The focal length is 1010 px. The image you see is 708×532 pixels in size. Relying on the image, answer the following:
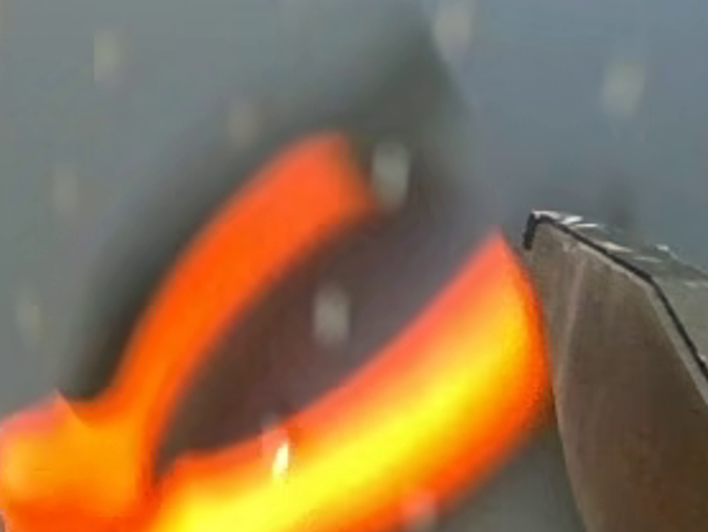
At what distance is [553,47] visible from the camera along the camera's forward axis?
5.84 inches

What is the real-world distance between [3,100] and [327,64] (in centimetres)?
5.8

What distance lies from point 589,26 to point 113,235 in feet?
0.27

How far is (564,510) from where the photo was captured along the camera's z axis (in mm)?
164

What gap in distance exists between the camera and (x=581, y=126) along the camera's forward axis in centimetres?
15.1

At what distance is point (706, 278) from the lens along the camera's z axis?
0.11 m

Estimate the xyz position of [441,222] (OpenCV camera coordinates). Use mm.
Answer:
(13, -7, 158)

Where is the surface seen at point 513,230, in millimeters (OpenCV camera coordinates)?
(23, -6, 156)

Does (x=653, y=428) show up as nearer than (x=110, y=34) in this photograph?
Yes

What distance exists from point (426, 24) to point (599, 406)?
0.208 feet

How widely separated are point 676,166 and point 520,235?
23 millimetres

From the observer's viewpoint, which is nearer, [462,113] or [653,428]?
[653,428]

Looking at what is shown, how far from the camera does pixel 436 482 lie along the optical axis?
0.15m

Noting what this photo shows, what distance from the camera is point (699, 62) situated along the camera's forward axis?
146 mm

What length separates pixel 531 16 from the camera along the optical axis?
14.8cm

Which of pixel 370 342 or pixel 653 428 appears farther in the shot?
pixel 370 342

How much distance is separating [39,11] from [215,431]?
7.7cm

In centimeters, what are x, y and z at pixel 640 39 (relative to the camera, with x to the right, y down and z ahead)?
(3.9, -3.1, 14.6)

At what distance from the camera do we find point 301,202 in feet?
0.53

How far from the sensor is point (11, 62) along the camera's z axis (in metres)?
0.17

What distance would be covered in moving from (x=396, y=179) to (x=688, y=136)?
0.133ft
